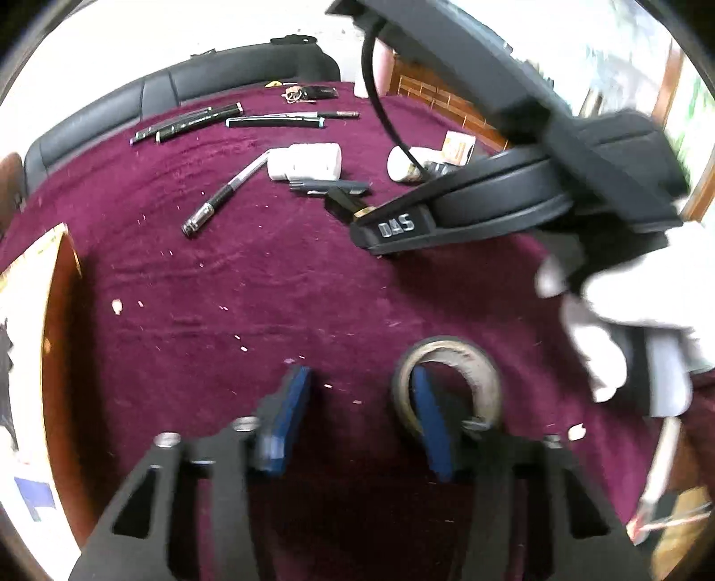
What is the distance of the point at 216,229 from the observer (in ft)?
0.60

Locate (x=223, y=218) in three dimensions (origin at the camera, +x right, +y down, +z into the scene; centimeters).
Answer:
(-10.7, -6.7, 19.1)

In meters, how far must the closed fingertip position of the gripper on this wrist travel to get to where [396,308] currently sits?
0.05

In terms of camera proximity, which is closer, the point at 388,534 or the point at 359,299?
the point at 388,534

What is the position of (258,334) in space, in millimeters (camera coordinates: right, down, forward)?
(-54, 17, 141)

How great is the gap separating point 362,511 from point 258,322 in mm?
112

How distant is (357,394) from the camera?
0.13m

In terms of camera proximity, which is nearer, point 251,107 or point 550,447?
point 550,447

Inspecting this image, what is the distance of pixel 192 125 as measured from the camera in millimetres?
296

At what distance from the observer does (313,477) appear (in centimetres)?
10.3

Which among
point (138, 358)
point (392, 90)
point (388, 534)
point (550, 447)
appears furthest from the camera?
point (392, 90)

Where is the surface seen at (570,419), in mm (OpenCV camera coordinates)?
(139, 76, 127)

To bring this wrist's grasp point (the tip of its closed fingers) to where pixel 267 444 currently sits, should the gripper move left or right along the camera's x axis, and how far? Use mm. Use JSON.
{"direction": "left", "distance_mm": 27}

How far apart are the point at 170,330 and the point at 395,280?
0.470 ft

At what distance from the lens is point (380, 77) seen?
411mm

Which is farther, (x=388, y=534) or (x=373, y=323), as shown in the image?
(x=373, y=323)

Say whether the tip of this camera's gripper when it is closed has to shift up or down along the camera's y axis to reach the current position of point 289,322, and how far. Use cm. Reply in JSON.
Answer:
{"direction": "up", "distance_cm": 2.4}

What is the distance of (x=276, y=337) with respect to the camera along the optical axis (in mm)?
141

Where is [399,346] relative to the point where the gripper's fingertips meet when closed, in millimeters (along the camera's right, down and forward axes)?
(23, -11, 17)

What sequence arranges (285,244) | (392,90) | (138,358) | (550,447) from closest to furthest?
(550,447)
(138,358)
(285,244)
(392,90)

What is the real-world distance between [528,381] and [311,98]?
1.735 feet

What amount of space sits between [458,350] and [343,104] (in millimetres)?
474

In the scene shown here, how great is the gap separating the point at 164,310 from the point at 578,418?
27.8 cm

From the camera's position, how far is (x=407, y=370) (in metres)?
0.13

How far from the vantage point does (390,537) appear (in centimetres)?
9.0

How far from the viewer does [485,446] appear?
0.216ft

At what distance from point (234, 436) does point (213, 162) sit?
290 millimetres
